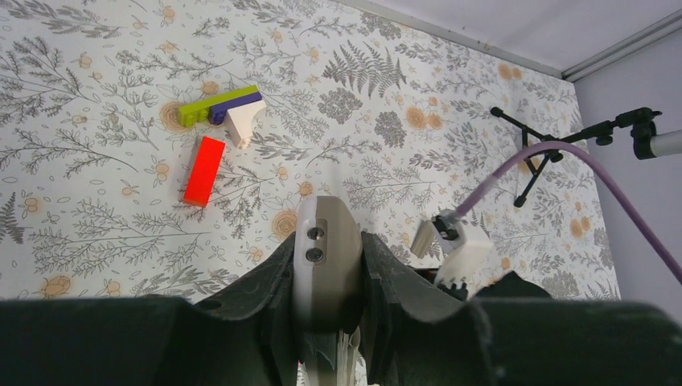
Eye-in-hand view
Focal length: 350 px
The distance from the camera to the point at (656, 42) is 71.3 cm.
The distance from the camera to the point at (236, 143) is 41.9 cm.
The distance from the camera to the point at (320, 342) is 10.0 cm.
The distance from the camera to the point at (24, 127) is 33.6 cm.
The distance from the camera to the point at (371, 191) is 50.0 cm.
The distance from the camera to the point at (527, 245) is 62.6 cm.
